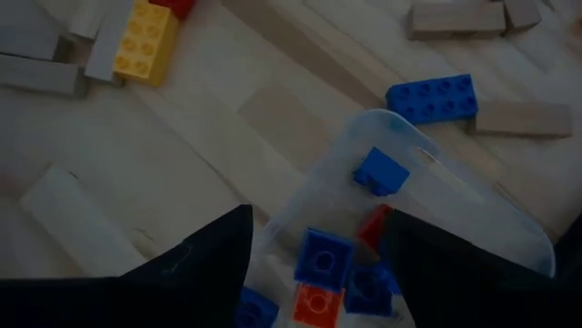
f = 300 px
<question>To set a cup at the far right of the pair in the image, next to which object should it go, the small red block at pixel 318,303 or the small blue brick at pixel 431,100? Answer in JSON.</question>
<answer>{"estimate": "the small blue brick"}</answer>
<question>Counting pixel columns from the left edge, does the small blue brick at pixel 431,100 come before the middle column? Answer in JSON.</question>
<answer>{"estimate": "no"}</answer>
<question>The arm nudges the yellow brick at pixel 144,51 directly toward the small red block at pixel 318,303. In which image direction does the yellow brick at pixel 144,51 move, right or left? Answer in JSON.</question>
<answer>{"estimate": "right"}</answer>
